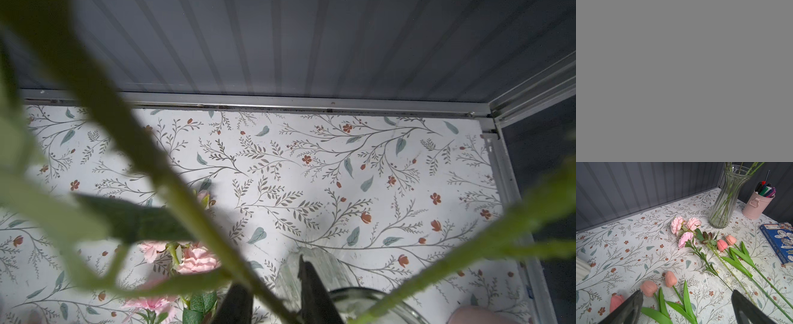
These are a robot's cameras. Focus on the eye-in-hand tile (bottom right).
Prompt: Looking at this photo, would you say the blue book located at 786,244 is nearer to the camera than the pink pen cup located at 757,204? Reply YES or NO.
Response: YES

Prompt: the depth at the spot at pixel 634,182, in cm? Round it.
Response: ~42 cm

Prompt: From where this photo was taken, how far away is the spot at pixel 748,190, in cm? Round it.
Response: ~60 cm

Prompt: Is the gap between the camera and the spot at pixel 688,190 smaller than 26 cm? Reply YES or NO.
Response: NO

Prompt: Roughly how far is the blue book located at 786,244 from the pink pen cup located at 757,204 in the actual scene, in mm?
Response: ~208 mm

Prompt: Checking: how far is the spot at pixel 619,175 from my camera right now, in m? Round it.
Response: ~0.37 m

